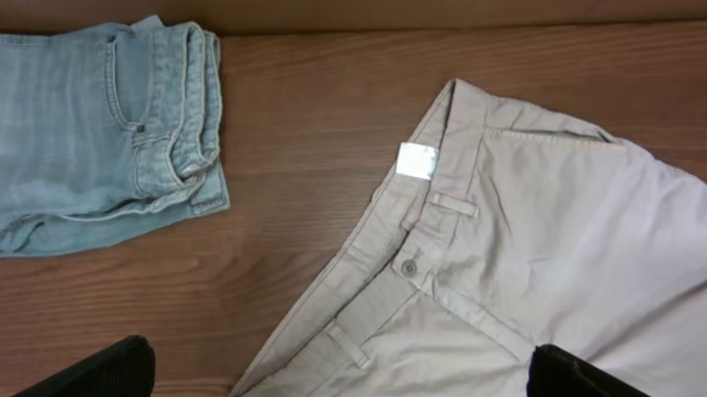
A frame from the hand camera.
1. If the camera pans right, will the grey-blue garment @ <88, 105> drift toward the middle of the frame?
No.
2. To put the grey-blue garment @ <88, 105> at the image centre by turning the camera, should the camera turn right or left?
Left.
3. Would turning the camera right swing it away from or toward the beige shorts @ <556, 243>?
Toward.
